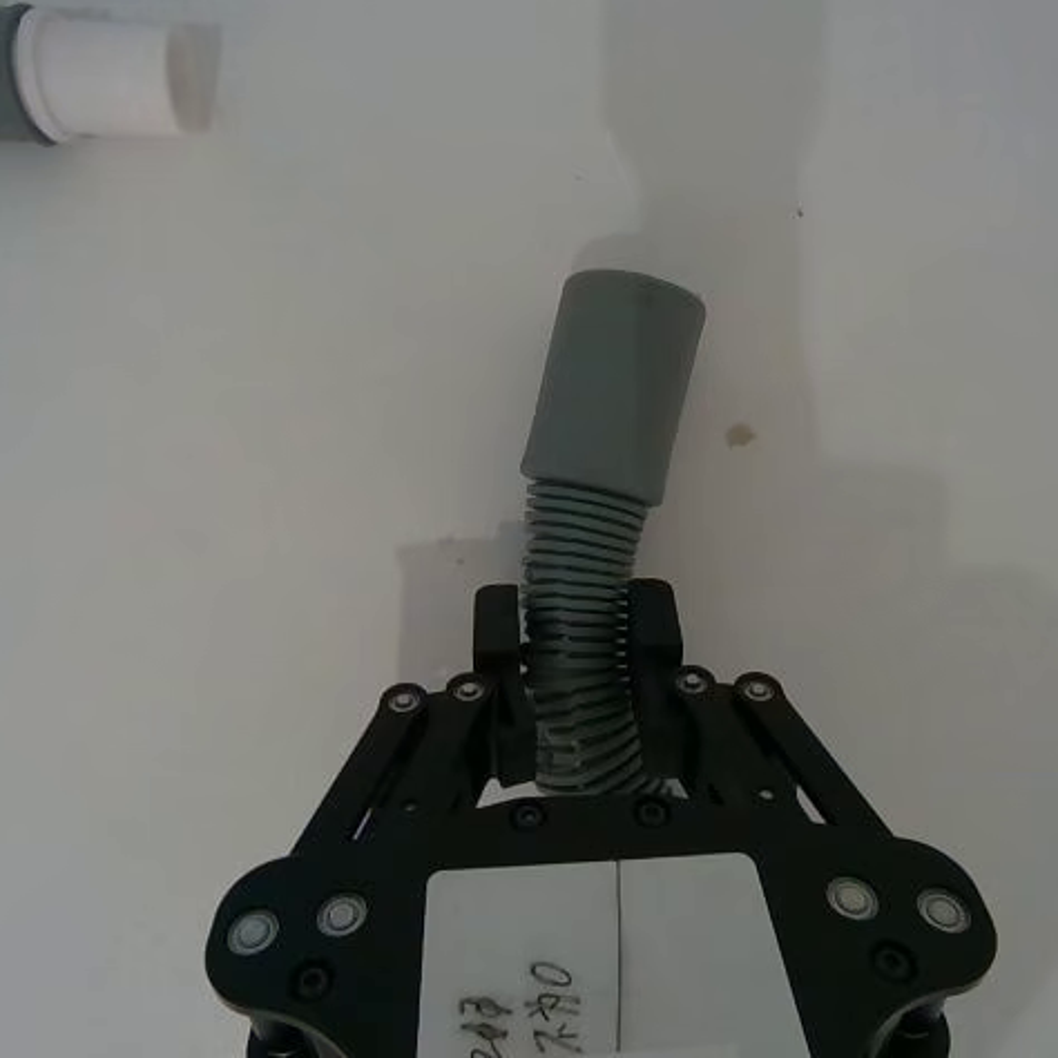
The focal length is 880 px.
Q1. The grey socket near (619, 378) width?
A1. 1.1 in wide.

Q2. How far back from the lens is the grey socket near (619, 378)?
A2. Its depth is about 6.7 in.

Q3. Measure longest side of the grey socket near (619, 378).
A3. Roughly 1.7 in.

